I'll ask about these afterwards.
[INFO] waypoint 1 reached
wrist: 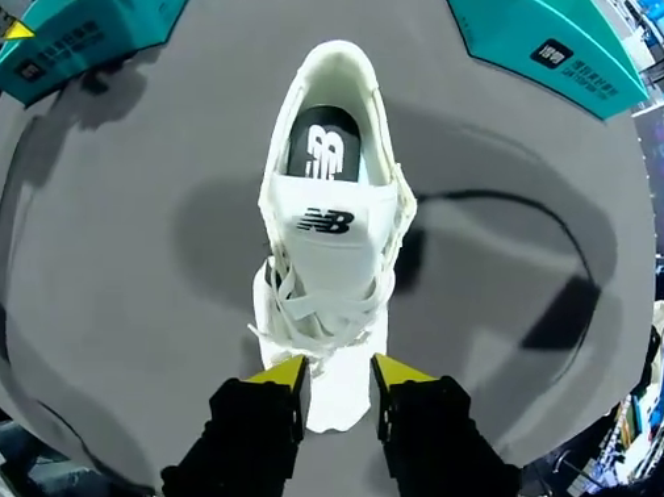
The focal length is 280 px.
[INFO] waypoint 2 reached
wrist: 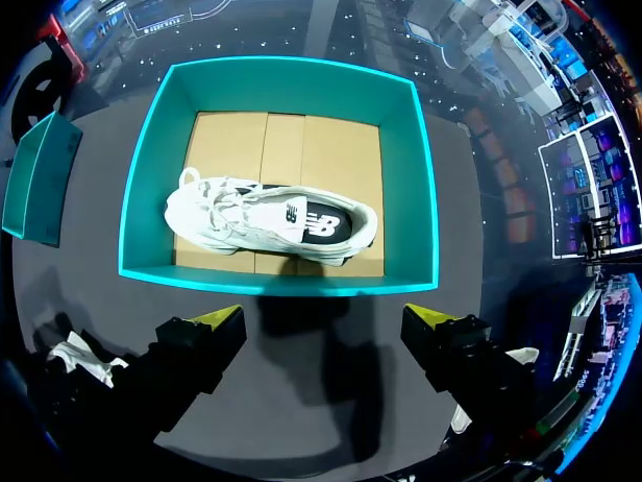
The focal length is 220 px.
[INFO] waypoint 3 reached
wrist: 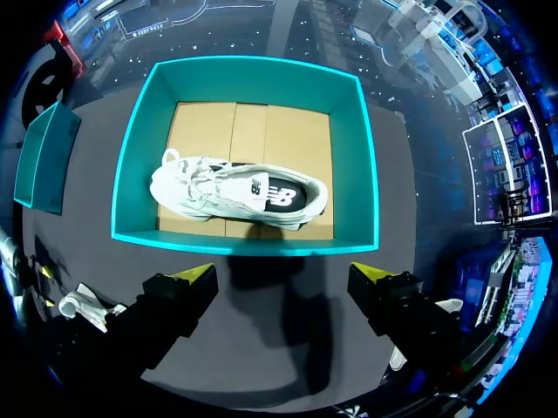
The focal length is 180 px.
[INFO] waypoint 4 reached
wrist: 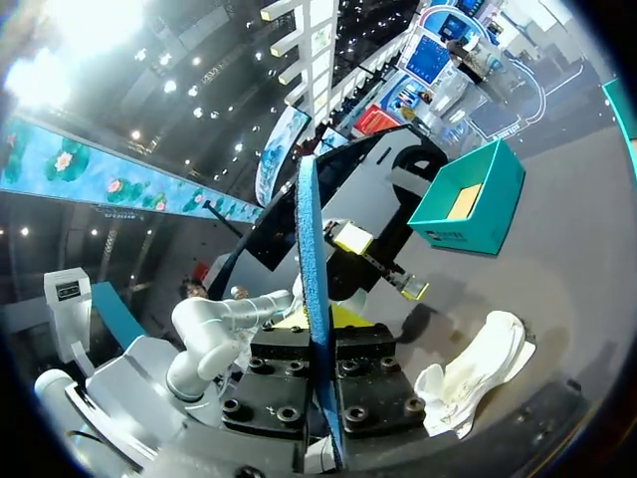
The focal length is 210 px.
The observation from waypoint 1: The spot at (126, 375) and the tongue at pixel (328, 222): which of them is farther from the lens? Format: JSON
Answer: {"result": "spot at (126, 375)"}
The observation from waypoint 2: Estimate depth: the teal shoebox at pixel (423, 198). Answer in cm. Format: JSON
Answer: {"result_cm": 25.3}
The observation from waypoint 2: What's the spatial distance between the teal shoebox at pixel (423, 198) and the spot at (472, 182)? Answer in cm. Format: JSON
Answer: {"result_cm": 30.0}
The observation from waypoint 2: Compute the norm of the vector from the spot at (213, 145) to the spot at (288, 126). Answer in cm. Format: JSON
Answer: {"result_cm": 13.7}
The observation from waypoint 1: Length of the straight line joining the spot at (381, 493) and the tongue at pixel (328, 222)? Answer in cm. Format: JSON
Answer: {"result_cm": 33.5}
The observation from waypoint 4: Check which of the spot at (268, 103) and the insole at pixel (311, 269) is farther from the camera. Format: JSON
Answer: {"result": "spot at (268, 103)"}
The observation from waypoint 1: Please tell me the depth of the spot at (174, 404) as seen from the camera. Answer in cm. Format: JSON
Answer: {"result_cm": 22.6}
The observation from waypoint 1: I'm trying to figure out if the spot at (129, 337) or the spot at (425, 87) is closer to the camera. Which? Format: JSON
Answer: {"result": "spot at (129, 337)"}
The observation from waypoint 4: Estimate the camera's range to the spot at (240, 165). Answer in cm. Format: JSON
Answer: {"result_cm": 700.3}
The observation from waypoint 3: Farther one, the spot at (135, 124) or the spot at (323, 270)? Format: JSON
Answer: {"result": "spot at (323, 270)"}
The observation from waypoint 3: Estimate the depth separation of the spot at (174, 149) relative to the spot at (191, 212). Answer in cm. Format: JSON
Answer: {"result_cm": 7.3}
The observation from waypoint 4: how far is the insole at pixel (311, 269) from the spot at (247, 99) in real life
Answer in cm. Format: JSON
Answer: {"result_cm": 692.1}
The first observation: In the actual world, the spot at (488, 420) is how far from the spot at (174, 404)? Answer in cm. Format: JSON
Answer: {"result_cm": 36.4}
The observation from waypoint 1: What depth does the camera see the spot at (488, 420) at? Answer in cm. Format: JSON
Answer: {"result_cm": 25.5}
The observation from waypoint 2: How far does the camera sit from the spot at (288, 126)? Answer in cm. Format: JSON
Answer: {"result_cm": 34.9}
